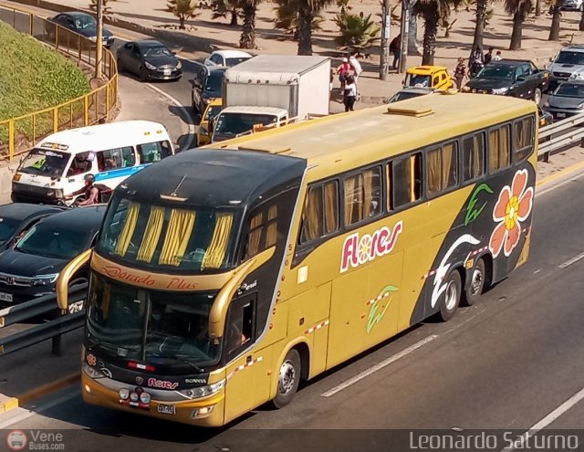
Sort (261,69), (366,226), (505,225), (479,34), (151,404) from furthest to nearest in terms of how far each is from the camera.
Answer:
(479,34)
(261,69)
(505,225)
(366,226)
(151,404)

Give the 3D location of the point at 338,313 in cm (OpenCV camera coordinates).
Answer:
(62, 116, 1459)

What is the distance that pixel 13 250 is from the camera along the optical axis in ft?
60.3

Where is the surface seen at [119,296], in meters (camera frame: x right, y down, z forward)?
(-1.98, 0.81, 12.67)

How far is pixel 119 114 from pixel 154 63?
7.66 meters

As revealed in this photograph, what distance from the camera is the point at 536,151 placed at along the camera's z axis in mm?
19812

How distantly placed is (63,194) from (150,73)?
61.0 feet

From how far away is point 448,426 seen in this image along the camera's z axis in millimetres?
13570

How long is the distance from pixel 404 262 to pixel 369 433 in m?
3.43

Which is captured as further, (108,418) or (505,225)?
(505,225)

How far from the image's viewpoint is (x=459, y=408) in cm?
1416

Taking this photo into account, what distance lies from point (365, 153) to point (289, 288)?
2.55m

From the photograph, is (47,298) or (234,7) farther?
(234,7)

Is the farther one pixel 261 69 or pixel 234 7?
pixel 234 7

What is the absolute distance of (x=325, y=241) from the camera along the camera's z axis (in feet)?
46.2

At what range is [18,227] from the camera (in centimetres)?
1952

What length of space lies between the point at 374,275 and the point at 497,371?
2244mm

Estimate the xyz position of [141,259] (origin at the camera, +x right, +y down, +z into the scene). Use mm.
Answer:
(-1719, 387, 12641)

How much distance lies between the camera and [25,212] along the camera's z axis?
20.3 m

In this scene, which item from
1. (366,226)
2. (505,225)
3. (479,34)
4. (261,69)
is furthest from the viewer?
(479,34)

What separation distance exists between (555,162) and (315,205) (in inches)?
680

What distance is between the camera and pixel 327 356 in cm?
1457

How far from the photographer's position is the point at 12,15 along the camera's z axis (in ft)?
155
